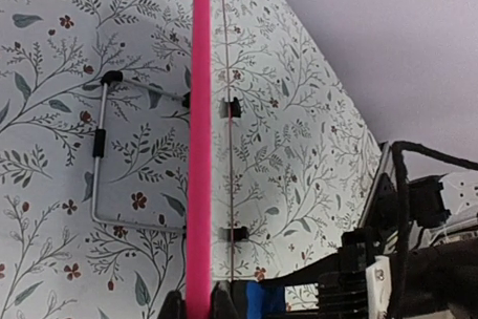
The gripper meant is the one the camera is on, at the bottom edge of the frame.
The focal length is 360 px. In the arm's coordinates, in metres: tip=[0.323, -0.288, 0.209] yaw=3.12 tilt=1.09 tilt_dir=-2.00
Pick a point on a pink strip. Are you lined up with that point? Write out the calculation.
Pink strip: pixel (197, 295)
Spot straight below the gripper: (38, 293)
Error right in the image ≈ -0.009 m (measured in the arm's xy plane; from this camera angle, the point appears right of the landing spot)
Error up in the image ≈ 0.003 m
Image right, in the arm's axes = (cos(yaw), sin(yaw)) = (cos(3.12), sin(3.12)) = (-1.000, 0.022)
Image up, in the arm's axes = (-sin(yaw), cos(yaw)) = (-0.022, -1.000)
Move = error right × image right + error up × image up = -0.009 × (-1.000, 0.022) + 0.003 × (-0.022, -1.000) = (0.009, -0.003) m
Target = tip + move = (0.323, -0.288) + (0.009, -0.003) = (0.332, -0.291) m
Length of the move = √(0.009² + (-0.003)²) = 0.009 m
Lined up (within 0.02 m)? 0.009 < 0.02, so yes
